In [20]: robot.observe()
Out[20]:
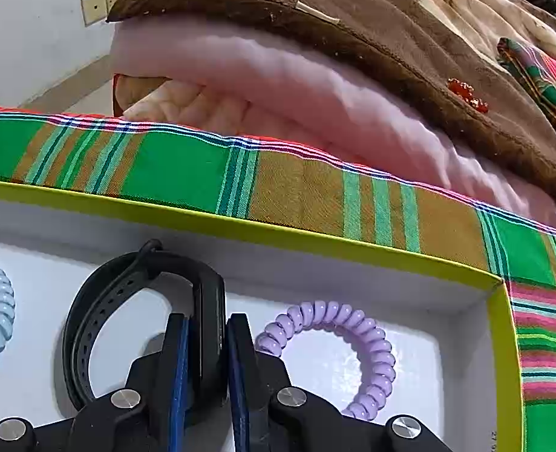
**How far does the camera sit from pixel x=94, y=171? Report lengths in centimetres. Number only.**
16.1

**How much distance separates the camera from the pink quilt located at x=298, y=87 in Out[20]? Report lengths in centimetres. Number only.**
28.9

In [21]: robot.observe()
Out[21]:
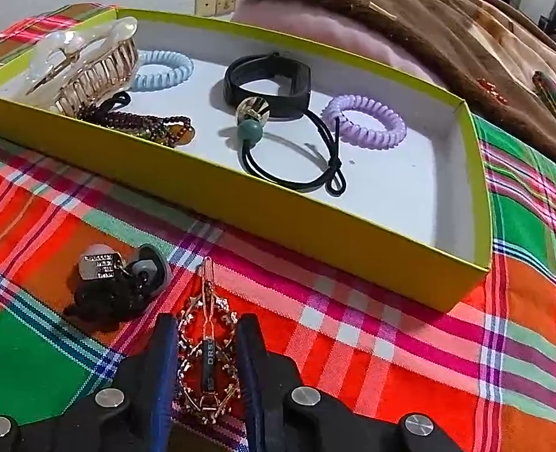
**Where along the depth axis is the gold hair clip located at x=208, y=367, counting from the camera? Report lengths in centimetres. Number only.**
11.6

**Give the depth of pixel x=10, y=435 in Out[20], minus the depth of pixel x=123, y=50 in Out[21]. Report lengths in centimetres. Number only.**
-13.1

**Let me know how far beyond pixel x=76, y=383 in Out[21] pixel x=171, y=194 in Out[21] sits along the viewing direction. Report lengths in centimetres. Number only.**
5.2

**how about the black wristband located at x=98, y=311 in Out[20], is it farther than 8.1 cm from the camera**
yes

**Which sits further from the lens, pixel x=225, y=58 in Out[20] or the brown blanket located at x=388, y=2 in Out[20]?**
brown blanket located at x=388, y=2 in Out[20]

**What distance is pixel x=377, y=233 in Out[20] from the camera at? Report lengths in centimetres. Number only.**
16.7

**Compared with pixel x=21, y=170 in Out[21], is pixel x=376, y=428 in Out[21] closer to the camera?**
yes

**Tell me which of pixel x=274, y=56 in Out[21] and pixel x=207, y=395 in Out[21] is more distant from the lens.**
pixel x=274, y=56 in Out[21]

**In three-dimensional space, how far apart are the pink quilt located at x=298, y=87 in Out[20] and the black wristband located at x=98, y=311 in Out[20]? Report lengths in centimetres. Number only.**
23.8

